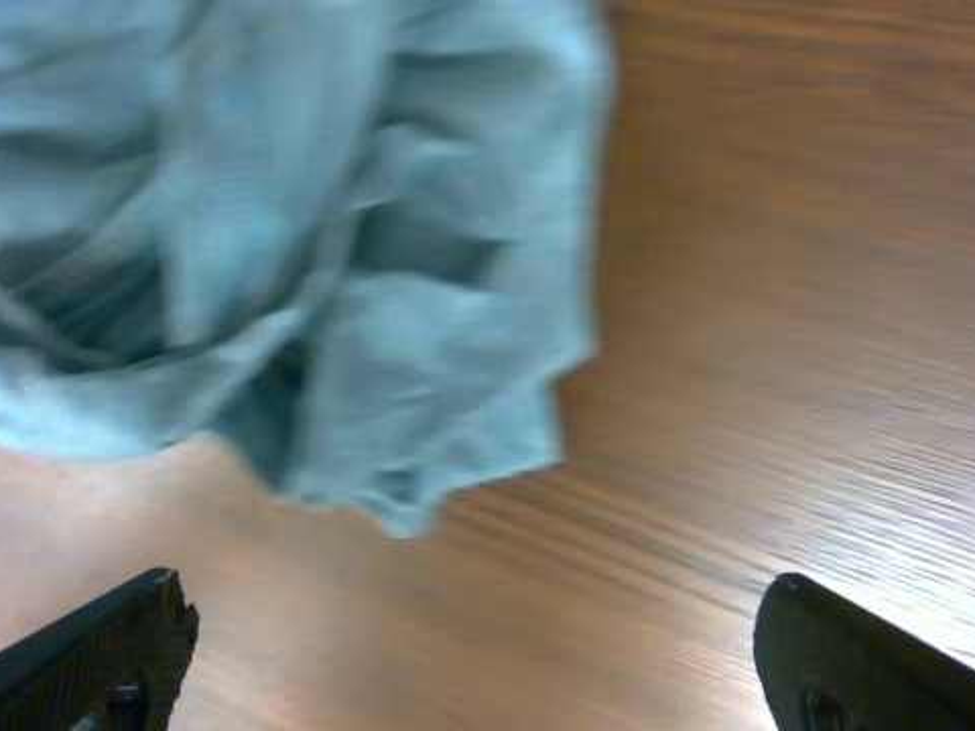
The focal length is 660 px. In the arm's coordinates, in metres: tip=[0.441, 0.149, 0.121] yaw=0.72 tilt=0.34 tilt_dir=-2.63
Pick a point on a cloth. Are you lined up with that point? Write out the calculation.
Cloth: pixel (238, 232)
Going straight down, the gripper lands at: (609, 340)
Error right in the picture ≈ -0.083 m
Error up in the picture ≈ 0.040 m
Picture right, in the arm's axes = (cos(yaw), sin(yaw)) = (cos(0.72), sin(0.72)) = (0.752, 0.659)
Picture up, in the arm's axes = (-sin(yaw), cos(yaw)) = (-0.659, 0.752)
Move = error right × picture right + error up × picture up = -0.083 × (0.752, 0.659) + 0.040 × (-0.659, 0.752) = (-0.089, -0.025) m
New position = tip + move = (0.441, 0.149) + (-0.089, -0.025) = (0.352, 0.124) m
Length of the move = √((-0.089)² + (-0.025)²) = 0.092 m
Lined up (within 0.02 m)? 0.092 ≥ 0.02, so no
